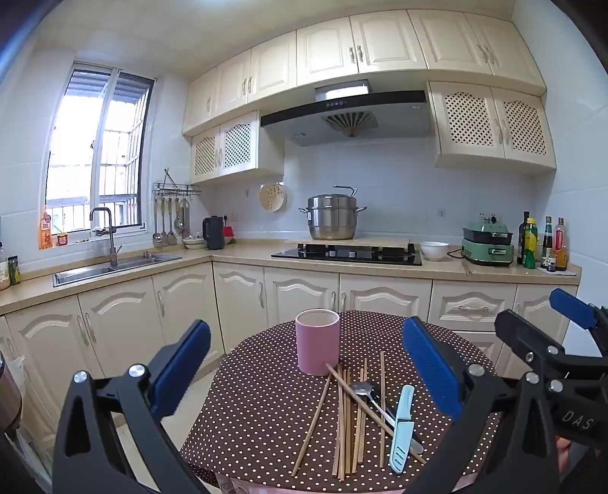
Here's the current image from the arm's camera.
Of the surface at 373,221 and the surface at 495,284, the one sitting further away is the surface at 373,221.
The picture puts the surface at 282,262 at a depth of 1173 millimeters.
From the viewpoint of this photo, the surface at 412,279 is 891 millimeters away.
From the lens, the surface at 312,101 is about 1303 millimeters away.
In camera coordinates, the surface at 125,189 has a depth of 1428 millimeters.
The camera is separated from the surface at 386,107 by 927 millimeters.
